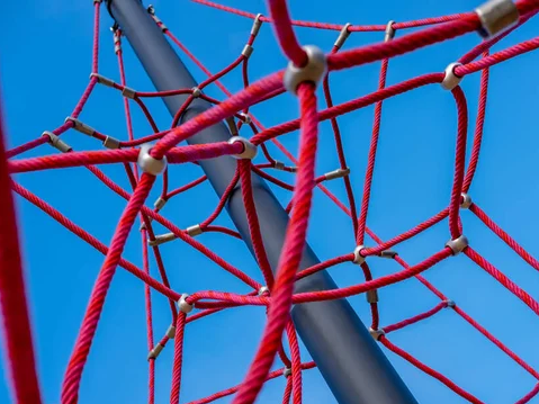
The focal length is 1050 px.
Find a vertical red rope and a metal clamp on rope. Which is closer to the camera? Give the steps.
Vertical red rope: pixel (287, 259), depth ≈ 95.4 cm
Metal clamp on rope: pixel (306, 70), depth ≈ 111.4 cm
Compare the depths: 95.4 < 111.4
Closer: vertical red rope
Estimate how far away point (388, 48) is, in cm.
110.9
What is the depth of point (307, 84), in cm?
111.9
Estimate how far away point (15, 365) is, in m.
0.828
